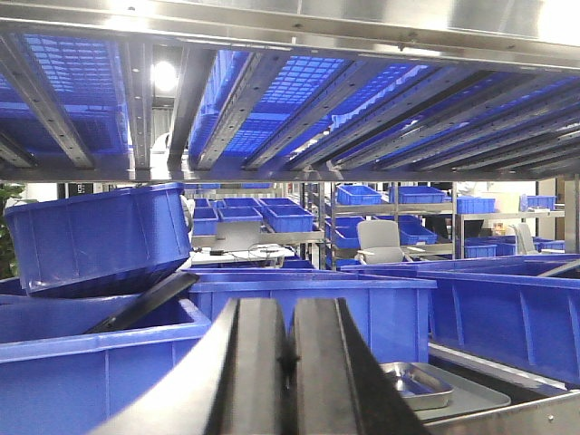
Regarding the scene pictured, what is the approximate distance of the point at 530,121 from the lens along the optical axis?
1.024 meters

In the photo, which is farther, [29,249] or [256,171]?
[256,171]

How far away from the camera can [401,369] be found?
0.802 metres

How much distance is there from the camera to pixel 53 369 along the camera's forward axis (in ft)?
1.455

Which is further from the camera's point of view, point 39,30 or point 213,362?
point 39,30

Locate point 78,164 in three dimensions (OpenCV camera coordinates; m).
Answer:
(-0.521, -0.084, 1.169)

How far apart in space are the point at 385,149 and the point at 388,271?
331 mm

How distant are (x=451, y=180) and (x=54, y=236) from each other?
119.6cm

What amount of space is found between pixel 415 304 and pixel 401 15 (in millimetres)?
547

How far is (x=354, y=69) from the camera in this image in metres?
0.674

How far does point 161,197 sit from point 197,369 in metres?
0.928

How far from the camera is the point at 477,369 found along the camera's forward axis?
30.95 inches

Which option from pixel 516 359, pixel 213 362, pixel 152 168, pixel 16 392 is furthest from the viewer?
pixel 152 168

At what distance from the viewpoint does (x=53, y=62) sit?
65.9cm

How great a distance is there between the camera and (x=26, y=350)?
0.440 metres

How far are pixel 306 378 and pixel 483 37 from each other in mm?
625

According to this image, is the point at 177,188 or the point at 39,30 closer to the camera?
the point at 39,30

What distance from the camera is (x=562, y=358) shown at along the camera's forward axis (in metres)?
0.735

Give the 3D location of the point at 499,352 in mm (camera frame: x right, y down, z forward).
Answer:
(415, 293, 848)

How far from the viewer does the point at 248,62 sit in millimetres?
636

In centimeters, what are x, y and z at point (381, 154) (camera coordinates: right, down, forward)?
(29.2, -12.1, 128.3)

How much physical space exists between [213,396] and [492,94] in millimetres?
854

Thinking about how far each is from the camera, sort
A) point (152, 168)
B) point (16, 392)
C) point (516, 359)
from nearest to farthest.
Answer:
point (16, 392) → point (516, 359) → point (152, 168)
